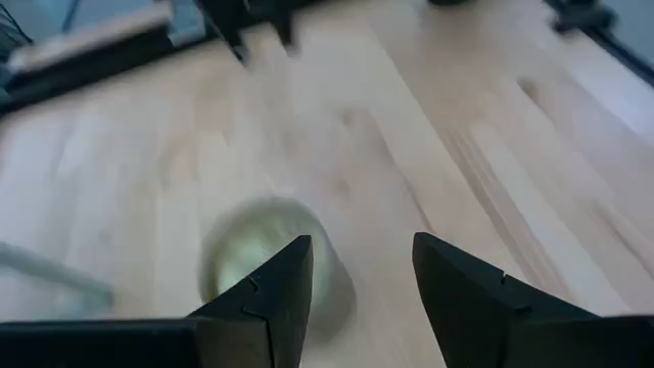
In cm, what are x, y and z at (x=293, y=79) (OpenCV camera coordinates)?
(-4.3, -13.1, 39.8)

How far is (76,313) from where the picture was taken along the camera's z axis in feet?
0.95

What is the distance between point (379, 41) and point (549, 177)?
247 millimetres

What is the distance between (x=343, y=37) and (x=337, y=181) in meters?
0.22

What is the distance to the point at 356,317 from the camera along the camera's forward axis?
0.785ft

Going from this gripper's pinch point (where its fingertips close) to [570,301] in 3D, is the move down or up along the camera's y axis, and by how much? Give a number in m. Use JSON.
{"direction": "down", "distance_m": 0.056}

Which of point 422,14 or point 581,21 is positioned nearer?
point 581,21

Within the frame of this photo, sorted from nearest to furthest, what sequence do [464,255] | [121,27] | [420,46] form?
[464,255], [420,46], [121,27]

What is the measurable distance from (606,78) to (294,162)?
30.2 centimetres

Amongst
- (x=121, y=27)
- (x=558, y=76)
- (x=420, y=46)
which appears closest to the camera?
(x=558, y=76)

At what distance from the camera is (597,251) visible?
228 mm

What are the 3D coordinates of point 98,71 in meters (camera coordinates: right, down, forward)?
(-0.338, -0.171, 0.479)

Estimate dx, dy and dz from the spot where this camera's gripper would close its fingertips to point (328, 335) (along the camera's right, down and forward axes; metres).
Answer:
(-0.011, 0.087, 0.127)

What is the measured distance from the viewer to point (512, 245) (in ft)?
0.80

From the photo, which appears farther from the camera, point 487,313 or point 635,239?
point 635,239

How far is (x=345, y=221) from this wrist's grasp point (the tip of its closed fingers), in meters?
0.17

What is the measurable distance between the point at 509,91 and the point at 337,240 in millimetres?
221

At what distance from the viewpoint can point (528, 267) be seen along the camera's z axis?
232 millimetres

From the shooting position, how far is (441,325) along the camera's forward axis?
0.281ft

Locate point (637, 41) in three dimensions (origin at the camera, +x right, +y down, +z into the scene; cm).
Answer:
(29.9, -14.2, 31.9)

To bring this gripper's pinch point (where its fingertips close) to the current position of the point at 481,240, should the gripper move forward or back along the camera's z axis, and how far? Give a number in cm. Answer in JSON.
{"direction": "forward", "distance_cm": 14.0}

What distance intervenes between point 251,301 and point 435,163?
0.848 ft

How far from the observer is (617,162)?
10.19 inches

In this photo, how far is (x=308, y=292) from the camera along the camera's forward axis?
91 millimetres

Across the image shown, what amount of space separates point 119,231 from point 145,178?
0.06 m

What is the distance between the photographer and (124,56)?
483 mm

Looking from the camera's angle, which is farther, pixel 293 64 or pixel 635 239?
pixel 293 64
